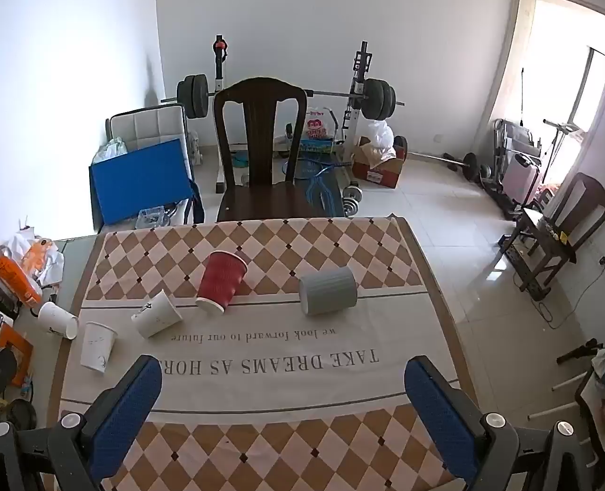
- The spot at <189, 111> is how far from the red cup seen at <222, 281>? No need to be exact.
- They're about 1.68 metres apart.
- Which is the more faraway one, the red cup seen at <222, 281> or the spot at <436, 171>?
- I'd go with the spot at <436, 171>.
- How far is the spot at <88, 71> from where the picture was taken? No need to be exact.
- I'd say 0.86 metres.
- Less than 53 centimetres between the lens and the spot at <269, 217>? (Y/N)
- N
